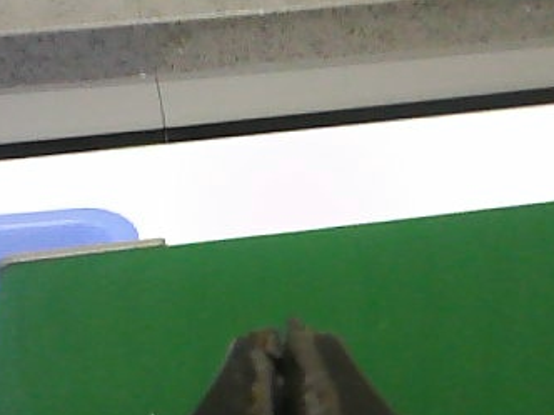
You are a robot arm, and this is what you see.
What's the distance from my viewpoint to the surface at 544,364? 30.9 centimetres.
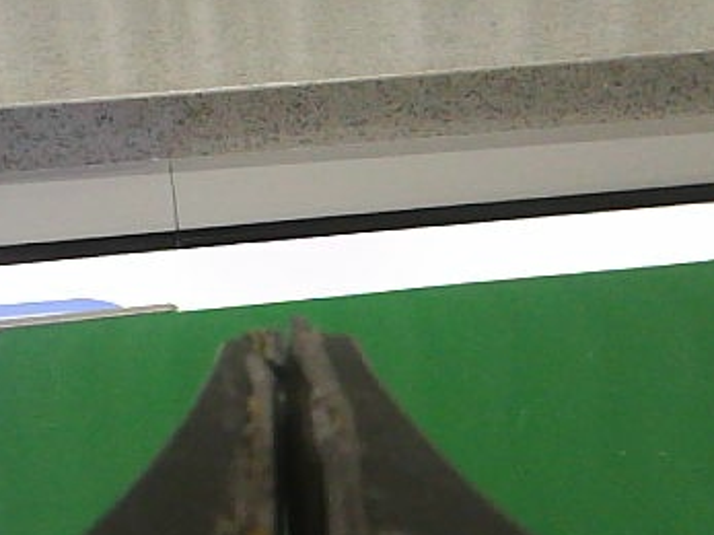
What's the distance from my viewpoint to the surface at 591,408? 32.1 centimetres.
